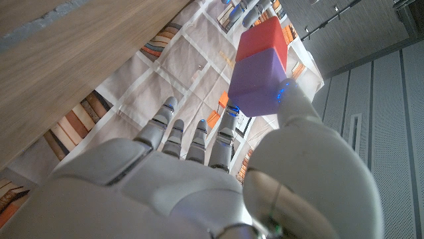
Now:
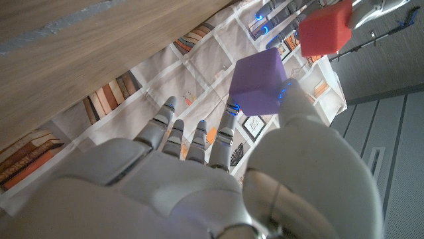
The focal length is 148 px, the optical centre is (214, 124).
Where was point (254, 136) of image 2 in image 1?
[242, 131]
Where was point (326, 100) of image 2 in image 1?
[304, 80]
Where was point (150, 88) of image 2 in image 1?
[123, 105]
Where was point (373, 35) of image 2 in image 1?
[336, 9]
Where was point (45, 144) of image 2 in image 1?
[5, 197]
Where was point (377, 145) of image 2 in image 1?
[354, 113]
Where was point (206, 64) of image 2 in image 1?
[180, 67]
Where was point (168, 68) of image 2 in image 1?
[139, 79]
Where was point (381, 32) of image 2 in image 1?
[343, 5]
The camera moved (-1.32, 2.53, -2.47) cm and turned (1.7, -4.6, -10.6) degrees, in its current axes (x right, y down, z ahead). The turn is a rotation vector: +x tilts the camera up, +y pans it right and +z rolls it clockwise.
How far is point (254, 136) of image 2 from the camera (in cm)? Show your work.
Same point in image 1: (242, 131)
Lens distortion: small
Corrected for the turn = (242, 131) rotated by (-1.7, 4.6, 10.6) degrees = (252, 142)
Shift in y = 142 - 136 = 6 px, too small to triangulate
Depth: about 65.5 cm
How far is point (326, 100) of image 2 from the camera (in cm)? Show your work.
Same point in image 1: (304, 80)
Lens distortion: small
Corrected for the turn = (304, 80) rotated by (-1.7, 4.6, 10.6) degrees = (327, 102)
Shift in y = 102 - 100 = 2 px, too small to triangulate
Depth: about 84.6 cm
